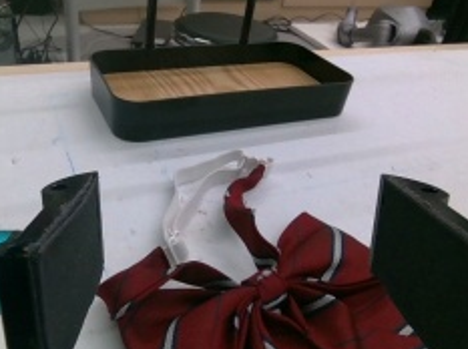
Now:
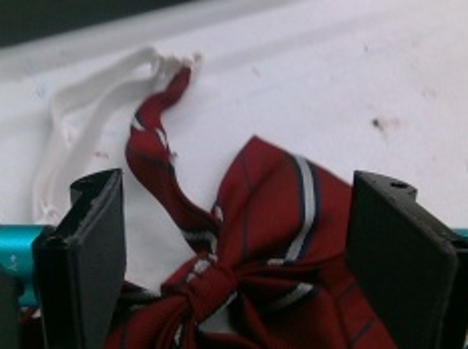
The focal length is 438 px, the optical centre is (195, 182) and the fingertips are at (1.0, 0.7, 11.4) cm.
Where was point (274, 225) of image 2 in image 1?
[313, 261]
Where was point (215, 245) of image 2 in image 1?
[275, 266]
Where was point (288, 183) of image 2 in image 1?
[324, 241]
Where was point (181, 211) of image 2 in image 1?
[256, 243]
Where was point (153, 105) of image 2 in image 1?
[239, 185]
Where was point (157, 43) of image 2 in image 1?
[243, 148]
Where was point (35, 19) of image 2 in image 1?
[163, 125]
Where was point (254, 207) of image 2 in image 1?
[301, 251]
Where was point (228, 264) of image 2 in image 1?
[283, 275]
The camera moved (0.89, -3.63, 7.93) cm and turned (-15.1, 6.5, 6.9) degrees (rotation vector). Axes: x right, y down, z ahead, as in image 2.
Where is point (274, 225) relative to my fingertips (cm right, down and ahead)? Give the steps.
Match in image 1: (313, 261)
Lens distortion: small
Corrected for the turn = (313, 261) rotated by (15.1, -6.5, -6.9) degrees = (262, 133)
Shift in y = 133 - 225 = -92 px
Pixels from centre = 133 - 182 = -49 px
Depth = (focal length · move down - pixels from centre · move ahead) / shift = (438 · (-3.63) - (-49) · 7.93) / (-92) = (-1589.94 - (-388.57)) / (-92) = -1201.37 / (-92) = 13.1 cm
Right of the camera = (x - centre x) · depth / focal length = (274 - 195) · 13.1 / 438 = 2.4 cm
Down from the camera = (y - centre y) · depth / focal length = (225 - 182) · 13.1 / 438 = 1.3 cm
From the fingertips = (right, down, depth) - fingertips = (2.4, 1.3, 13.1) - (1.0, 0.7, 11.4) = (1.4, 0.6, 1.7) cm
Between the fingers? maybe
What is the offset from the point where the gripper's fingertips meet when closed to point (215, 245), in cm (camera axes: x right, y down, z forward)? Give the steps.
Match in image 1: (275, 266)
Lens distortion: small
Corrected for the turn = (275, 266) rotated by (15.1, -6.5, -6.9) degrees = (226, 142)
Shift in y = 142 - 245 = -103 px
Pixels from centre = 142 - 182 = -40 px
Depth = (focal length · move down - pixels from centre · move ahead) / shift = (438 · (-3.63) - (-40) · 7.93) / (-103) = (-1589.94 - (-317.2)) / (-103) = -1272.74 / (-103) = 12.4 cm
Right of the camera = (x - centre x) · depth / focal length = (215 - 195) · 12.4 / 438 = 0.6 cm
Down from the camera = (y - centre y) · depth / focal length = (245 - 182) · 12.4 / 438 = 1.8 cm
From the fingertips = (right, down, depth) - fingertips = (0.6, 1.8, 12.4) - (1.0, 0.7, 11.4) = (-0.4, 1.1, 1.0) cm
Between the fingers? maybe
